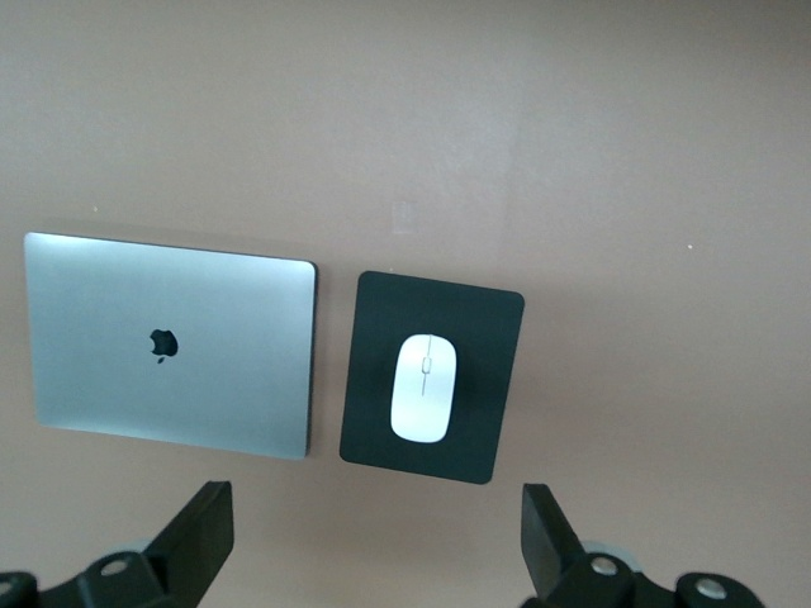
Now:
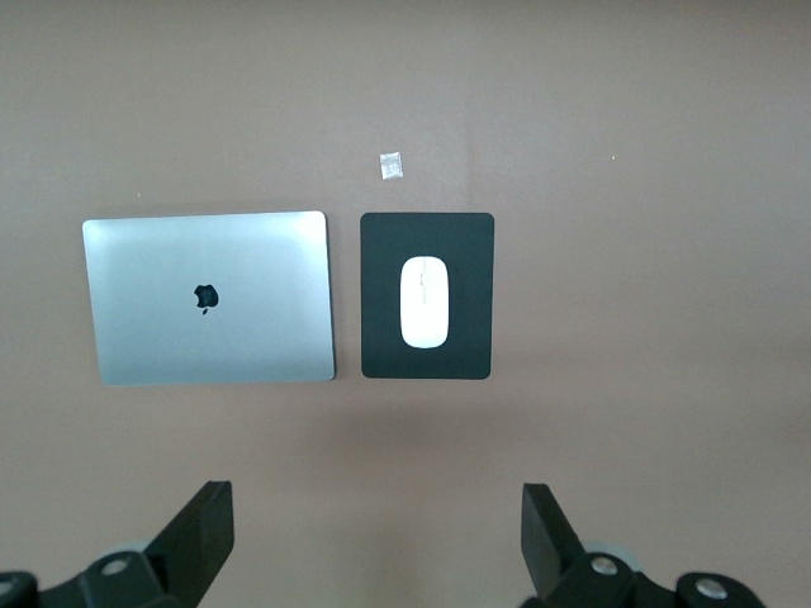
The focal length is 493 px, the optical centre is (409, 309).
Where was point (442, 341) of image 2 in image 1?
[439, 437]
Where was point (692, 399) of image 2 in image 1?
[732, 547]
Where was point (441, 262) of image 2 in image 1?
[451, 346]
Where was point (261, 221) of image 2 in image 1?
[237, 264]
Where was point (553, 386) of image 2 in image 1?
[564, 506]
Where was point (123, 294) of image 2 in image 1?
[67, 325]
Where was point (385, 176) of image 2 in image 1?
[396, 229]
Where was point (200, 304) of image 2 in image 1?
[156, 351]
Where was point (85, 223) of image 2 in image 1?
[28, 235]
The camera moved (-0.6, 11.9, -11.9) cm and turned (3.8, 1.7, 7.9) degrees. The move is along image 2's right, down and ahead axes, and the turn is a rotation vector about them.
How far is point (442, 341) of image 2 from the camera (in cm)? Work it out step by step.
Match in image 1: (439, 437)
Lens distortion: small
Without the rotation = (439, 437) rotated by (-3.8, -1.7, -7.9) degrees = (445, 468)
Shift in y = 468 - 341 = 127 px
Pixels from centre = 468 - 309 = 159 px
Depth = (focal length * move down - pixels from centre * move ahead) / shift = (493 * 11.9 - 159 * (-11.9)) / 127 = (5866.7 - (-1892.1)) / 127 = 7758.8 / 127 = 61.1 cm
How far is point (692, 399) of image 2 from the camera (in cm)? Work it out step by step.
Match in image 1: (732, 547)
Lens distortion: small
Without the rotation = (732, 547) rotated by (-3.8, -1.7, -7.9) degrees = (753, 536)
Shift in y = 536 - 399 = 137 px
Pixels from centre = 536 - 309 = 227 px
Depth = (focal length * move down - pixels from centre * move ahead) / shift = (493 * 11.9 - 227 * (-11.9)) / 137 = (5866.7 - (-2701.3)) / 137 = 8568 / 137 = 62.5 cm
